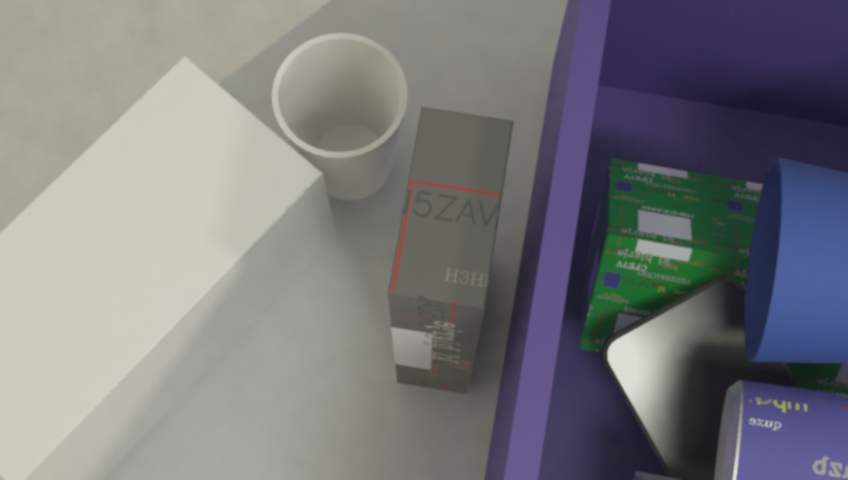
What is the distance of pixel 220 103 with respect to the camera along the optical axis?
0.595 meters

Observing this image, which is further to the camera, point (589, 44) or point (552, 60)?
point (552, 60)

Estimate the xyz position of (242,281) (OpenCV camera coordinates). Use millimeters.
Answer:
(-90, 21, 600)

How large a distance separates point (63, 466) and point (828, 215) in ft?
1.197

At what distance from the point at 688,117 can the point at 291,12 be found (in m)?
0.971

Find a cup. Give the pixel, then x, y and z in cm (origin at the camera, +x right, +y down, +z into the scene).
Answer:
[342, 110], at (-4.6, -7.3, 67.9)

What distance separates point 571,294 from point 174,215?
22.3 cm

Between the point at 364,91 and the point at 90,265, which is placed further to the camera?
the point at 364,91

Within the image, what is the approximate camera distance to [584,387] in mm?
648

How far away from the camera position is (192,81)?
1.964 feet

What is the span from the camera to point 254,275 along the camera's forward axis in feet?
1.997

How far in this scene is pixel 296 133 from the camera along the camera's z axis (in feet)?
2.111

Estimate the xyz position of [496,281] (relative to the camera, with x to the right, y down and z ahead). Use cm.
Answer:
(4.0, 2.3, 67.1)

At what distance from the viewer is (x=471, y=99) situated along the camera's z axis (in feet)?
2.310

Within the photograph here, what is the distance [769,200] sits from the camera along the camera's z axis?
0.552 m

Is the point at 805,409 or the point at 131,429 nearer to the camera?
the point at 805,409

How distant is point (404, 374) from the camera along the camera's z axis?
2.056 feet

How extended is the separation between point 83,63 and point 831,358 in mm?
1251
